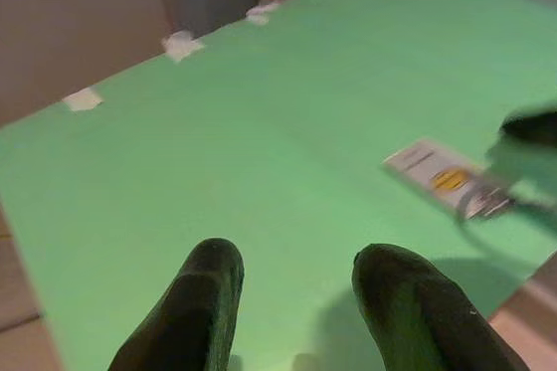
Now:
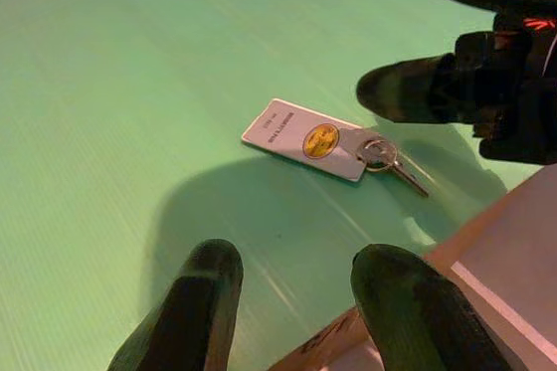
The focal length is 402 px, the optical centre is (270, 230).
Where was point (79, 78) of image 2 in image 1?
[217, 134]
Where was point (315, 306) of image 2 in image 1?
hidden
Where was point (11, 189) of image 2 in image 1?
[190, 228]
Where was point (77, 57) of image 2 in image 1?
[210, 118]
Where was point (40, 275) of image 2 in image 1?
hidden
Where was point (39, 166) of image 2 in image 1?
[206, 208]
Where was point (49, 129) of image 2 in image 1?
[205, 178]
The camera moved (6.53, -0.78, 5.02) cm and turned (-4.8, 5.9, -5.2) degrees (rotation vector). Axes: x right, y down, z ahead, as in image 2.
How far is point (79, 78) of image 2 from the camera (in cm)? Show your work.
Match in image 1: (217, 134)
Lens distortion: small
With the camera's turn undone = (217, 134) rotated by (4.8, -5.9, 5.2) degrees = (183, 89)
Shift in x = 183 - 79 = 104 px
Pixels from centre = 183 - 270 = -87 px
Depth = (focal length × move right - pixels from centre × move ahead) / shift = (402 × 6.53 - (-87) × 5.02) / 104 = (2625.06 - (-436.74)) / 104 = 3061.8 / 104 = 29.4 cm
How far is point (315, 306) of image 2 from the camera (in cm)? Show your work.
Match in image 1: hidden, so can't triangulate
Depth ≈ 20.1 cm
